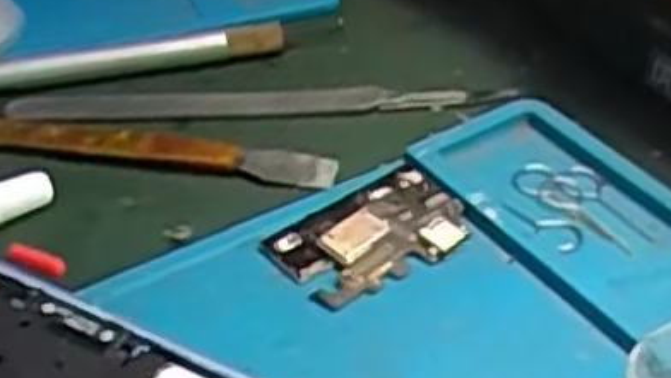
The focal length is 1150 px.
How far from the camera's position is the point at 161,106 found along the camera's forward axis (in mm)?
300

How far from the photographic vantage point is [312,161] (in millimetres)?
280

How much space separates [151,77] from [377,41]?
0.213ft

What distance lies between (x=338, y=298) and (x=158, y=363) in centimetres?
4.3

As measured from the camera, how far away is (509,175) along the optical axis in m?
0.274

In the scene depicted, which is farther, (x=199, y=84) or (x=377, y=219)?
(x=199, y=84)

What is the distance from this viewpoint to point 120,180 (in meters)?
0.281

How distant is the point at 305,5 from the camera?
1.102 ft

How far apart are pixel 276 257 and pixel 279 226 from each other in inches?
0.43

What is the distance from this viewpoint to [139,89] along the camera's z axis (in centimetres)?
30.9

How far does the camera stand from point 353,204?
0.859 feet

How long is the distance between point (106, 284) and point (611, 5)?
140 millimetres

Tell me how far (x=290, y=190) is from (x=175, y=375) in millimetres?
68

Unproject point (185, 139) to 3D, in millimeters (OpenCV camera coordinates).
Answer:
(-37, -12, 284)

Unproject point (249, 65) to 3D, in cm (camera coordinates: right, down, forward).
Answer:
(-2.3, -3.3, 31.6)

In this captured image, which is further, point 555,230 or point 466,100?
point 466,100

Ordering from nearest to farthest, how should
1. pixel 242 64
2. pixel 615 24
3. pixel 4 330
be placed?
1. pixel 4 330
2. pixel 615 24
3. pixel 242 64

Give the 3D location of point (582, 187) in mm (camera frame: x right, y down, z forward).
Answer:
(57, 0, 267)

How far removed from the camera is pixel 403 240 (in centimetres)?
25.3

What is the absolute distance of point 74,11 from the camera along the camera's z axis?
1.321 ft

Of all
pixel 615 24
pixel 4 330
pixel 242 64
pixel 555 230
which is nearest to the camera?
pixel 4 330

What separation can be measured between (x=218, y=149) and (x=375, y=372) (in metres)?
0.080
